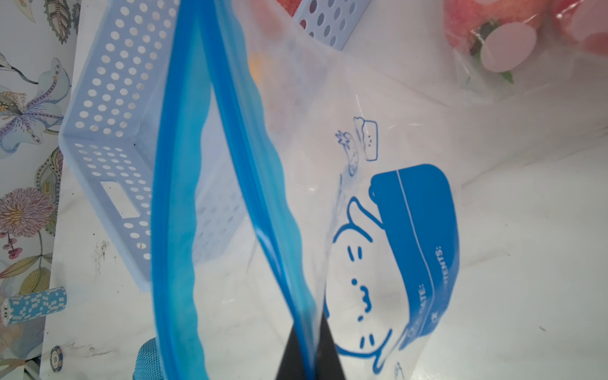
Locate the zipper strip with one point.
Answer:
[175, 201]

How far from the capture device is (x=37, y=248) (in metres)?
0.528

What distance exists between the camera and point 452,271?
19.1 centimetres

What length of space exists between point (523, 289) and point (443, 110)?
132 millimetres

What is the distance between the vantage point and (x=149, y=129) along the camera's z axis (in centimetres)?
36.7

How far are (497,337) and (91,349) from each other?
0.557 meters

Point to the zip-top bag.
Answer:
(365, 209)

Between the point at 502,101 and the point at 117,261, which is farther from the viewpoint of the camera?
the point at 117,261

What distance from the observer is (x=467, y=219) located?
0.188 meters

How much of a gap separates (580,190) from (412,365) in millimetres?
166

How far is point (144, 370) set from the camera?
287mm

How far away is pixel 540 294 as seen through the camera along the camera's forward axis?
16.8 cm

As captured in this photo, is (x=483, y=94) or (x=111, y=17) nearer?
(x=483, y=94)

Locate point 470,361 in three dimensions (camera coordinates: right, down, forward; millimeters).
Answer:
(122, 117, 185)

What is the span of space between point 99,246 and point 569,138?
1.929ft

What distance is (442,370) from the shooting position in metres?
0.193

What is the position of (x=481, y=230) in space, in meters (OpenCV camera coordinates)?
(0.131, 0.027, 0.183)

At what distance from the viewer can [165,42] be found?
33.6 centimetres

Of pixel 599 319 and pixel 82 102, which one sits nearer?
pixel 599 319
